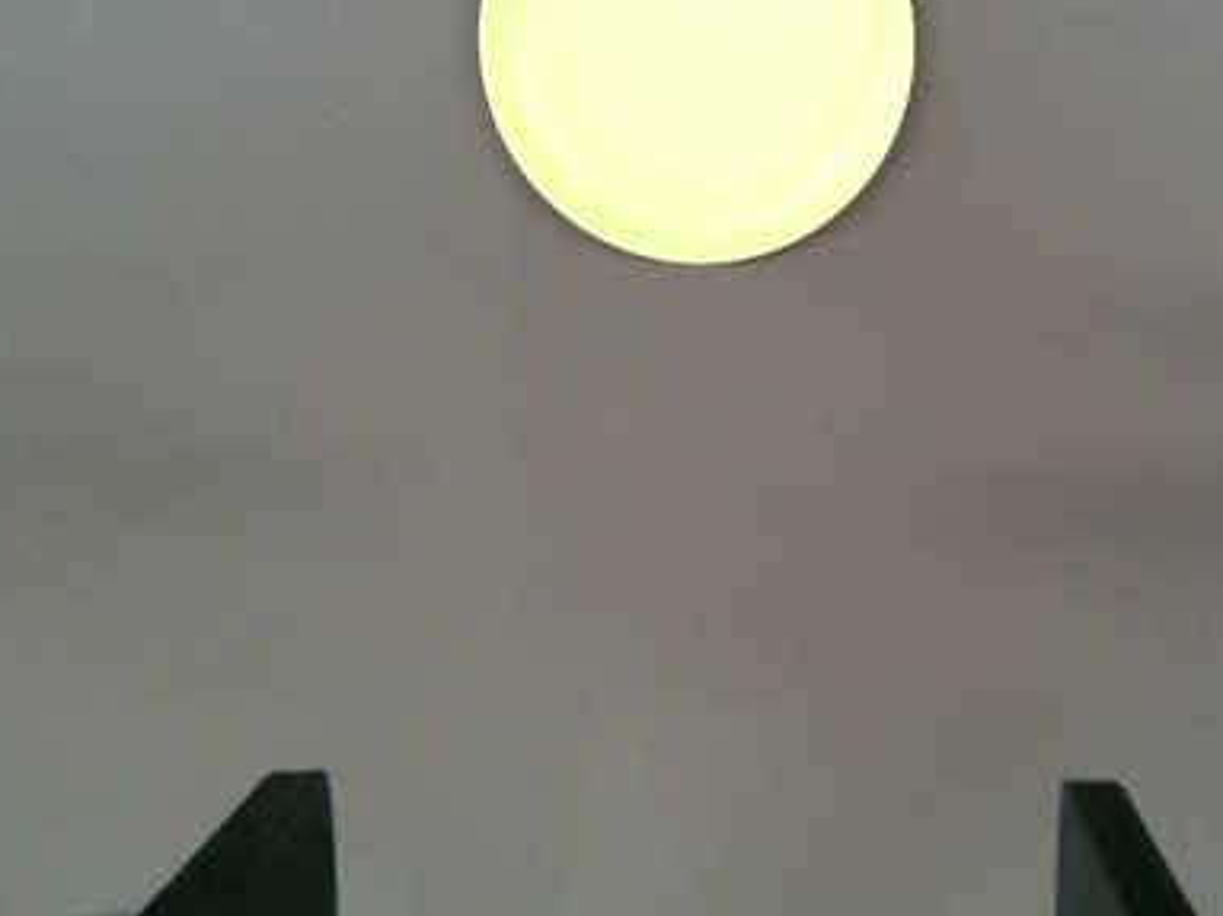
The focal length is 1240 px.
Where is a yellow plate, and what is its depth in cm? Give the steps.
Location: (694, 23)
Edges: (480, 41), (911, 41)
Size in pixels = 911 - 480 = 431 px
Actual size ~ 18.6 cm
Depth = focal length * actual size / size in pixels = 1240 * 18.6 / 431 = 53.5 cm
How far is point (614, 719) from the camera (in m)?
0.64
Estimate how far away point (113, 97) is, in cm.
55.0
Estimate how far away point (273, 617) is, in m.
0.62
